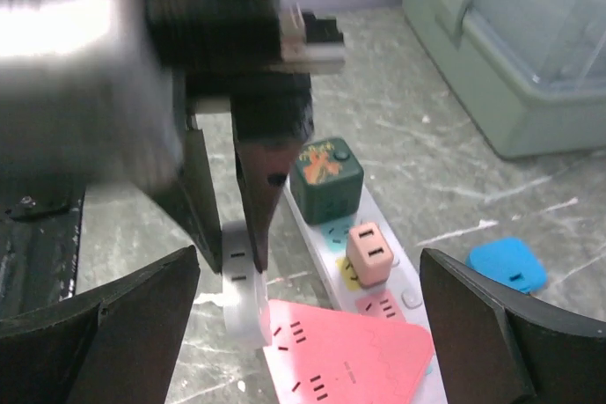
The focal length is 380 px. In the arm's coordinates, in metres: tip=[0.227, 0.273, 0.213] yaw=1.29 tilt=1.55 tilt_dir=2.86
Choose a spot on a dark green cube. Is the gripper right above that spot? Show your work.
Dark green cube: at (326, 176)
Where the gripper would land: (307, 371)
Gap right in the picture ≈ 0.011 m
Gap up in the picture ≈ 0.152 m
Picture right, in the arm's axes = (cos(yaw), sin(yaw)) = (cos(1.29), sin(1.29)) = (0.277, 0.961)
Picture up, in the arm's axes = (-sin(yaw), cos(yaw)) = (-0.961, 0.277)
Move = gap right · picture right + gap up · picture up = 0.011 · (0.277, 0.961) + 0.152 · (-0.961, 0.277) = (-0.143, 0.053) m
New position = tip + move = (0.227, 0.273) + (-0.143, 0.053) = (0.084, 0.326) m
Length of the move = √((-0.143)² + 0.053²) = 0.153 m
Lined up (within 0.02 m)? 0.153 ≥ 0.02, so no
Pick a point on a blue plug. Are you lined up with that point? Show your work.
Blue plug: at (502, 259)
Where the gripper would land: (307, 371)
Gap right in the picture ≈ 0.188 m
Gap up in the picture ≈ 0.118 m
Picture right, in the arm's axes = (cos(yaw), sin(yaw)) = (cos(1.29), sin(1.29)) = (0.277, 0.961)
Picture up, in the arm's axes = (-sin(yaw), cos(yaw)) = (-0.961, 0.277)
Move = gap right · picture right + gap up · picture up = 0.188 · (0.277, 0.961) + 0.118 · (-0.961, 0.277) = (-0.061, 0.213) m
New position = tip + move = (0.227, 0.273) + (-0.061, 0.213) = (0.166, 0.486) m
Length of the move = √((-0.061)² + 0.213²) = 0.222 m
Lined up (within 0.02 m)? 0.222 ≥ 0.02, so no
